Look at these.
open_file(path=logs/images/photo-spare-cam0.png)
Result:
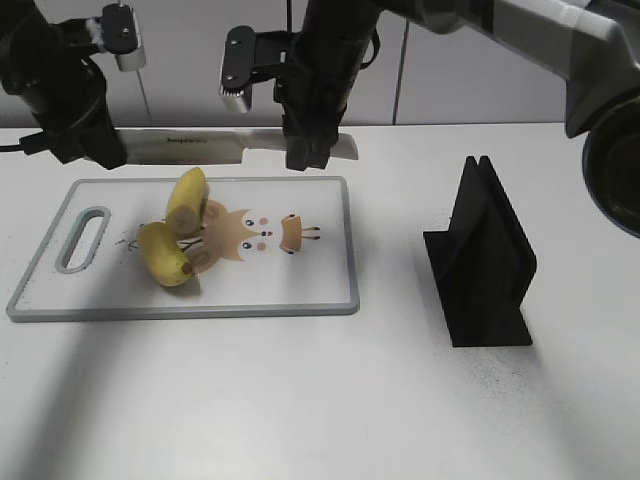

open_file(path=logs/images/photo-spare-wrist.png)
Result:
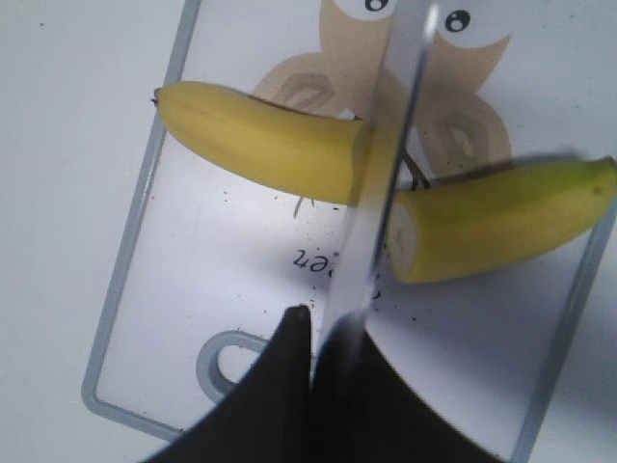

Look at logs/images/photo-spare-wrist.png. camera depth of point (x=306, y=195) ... 7.8 inches
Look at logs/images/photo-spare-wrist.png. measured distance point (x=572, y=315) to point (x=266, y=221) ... 5.9 inches
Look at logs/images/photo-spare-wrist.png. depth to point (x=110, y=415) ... 10.0 inches
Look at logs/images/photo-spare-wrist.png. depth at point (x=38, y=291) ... 10.1 inches
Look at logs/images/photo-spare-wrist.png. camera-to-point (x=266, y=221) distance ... 9.1 inches
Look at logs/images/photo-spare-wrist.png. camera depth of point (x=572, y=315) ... 8.7 inches
